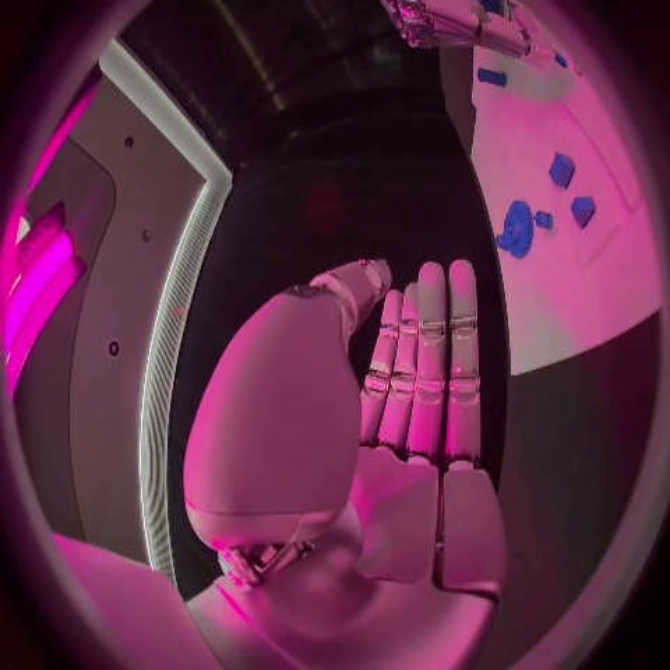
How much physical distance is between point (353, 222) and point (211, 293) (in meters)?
0.958

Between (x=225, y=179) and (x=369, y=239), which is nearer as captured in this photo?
(x=369, y=239)

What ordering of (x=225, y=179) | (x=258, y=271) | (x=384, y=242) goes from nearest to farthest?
(x=384, y=242) < (x=258, y=271) < (x=225, y=179)

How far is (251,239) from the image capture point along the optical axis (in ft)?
3.347

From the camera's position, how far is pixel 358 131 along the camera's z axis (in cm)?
90.5

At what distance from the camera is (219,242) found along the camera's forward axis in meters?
1.185

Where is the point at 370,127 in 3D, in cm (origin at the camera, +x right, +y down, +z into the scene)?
(20.7, -100.4, 87.2)

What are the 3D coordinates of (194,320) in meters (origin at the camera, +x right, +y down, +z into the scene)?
(-0.977, -0.077, 1.084)

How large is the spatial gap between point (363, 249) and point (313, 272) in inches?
8.87

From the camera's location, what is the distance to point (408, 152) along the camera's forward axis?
723 mm

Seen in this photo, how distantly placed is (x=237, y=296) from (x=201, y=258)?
646 mm

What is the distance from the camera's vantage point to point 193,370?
98.2cm

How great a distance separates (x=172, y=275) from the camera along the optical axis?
102.9cm

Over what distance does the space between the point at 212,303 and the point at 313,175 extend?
87.7 centimetres

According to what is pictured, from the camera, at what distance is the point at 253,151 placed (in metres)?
1.310

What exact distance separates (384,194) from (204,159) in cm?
159.9

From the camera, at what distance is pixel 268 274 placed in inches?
35.11

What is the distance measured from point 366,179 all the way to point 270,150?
1.105 meters

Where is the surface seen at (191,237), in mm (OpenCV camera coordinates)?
(-1115, -595, 1132)

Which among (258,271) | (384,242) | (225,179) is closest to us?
(384,242)

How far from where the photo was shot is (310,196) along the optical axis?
0.913 metres

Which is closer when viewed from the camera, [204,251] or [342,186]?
[342,186]
